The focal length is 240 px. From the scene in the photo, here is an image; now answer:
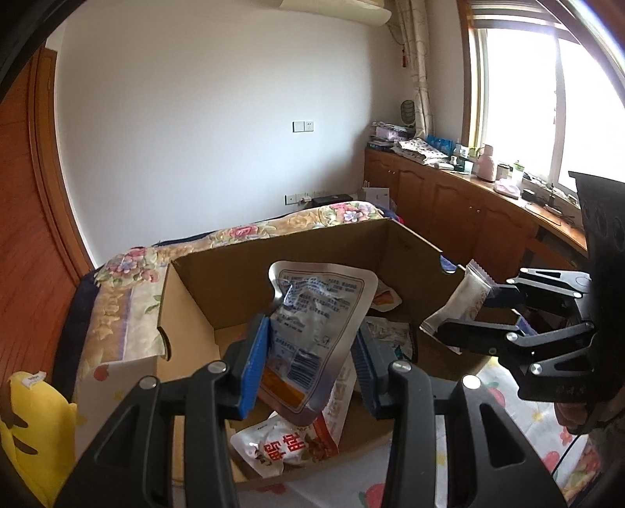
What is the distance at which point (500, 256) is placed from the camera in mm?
1055

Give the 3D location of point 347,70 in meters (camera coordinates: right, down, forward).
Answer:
(0.302, -1.537, 1.488)

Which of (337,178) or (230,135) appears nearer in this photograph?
(230,135)

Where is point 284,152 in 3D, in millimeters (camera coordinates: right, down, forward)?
(-199, -823, 1726)

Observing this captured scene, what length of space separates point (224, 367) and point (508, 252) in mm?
1454

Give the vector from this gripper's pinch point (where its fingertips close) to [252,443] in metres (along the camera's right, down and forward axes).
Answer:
(-0.050, 0.125, 0.028)

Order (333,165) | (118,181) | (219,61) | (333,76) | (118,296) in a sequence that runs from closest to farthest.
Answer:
1. (118,296)
2. (219,61)
3. (118,181)
4. (333,76)
5. (333,165)

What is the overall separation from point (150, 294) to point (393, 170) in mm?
1781

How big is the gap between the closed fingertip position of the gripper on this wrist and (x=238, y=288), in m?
0.184

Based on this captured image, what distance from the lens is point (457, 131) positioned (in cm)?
139.9

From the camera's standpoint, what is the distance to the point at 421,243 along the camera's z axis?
0.294 meters

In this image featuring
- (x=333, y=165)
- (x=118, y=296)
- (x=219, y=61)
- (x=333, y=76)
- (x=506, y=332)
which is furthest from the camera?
(x=333, y=165)

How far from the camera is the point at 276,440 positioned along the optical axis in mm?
164

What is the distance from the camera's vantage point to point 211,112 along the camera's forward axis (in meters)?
1.337

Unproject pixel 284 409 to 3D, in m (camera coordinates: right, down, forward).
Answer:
(-0.013, 0.073, 0.100)

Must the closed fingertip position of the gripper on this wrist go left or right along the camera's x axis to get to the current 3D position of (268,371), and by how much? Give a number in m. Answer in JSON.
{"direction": "left", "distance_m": 0.021}

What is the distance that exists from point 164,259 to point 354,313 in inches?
39.38

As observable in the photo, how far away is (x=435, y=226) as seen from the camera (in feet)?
4.921

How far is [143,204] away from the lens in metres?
1.455

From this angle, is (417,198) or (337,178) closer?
(417,198)

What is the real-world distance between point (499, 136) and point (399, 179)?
0.926m

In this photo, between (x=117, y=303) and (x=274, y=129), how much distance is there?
5.039 ft

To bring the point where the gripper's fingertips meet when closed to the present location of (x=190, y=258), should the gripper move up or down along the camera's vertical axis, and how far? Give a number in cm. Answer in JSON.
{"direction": "up", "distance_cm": 3.6}

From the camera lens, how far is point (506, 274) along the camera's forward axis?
1.035 meters

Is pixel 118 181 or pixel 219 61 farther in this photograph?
pixel 118 181

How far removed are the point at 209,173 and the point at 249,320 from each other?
1.585 metres

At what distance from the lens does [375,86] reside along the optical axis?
5.390ft
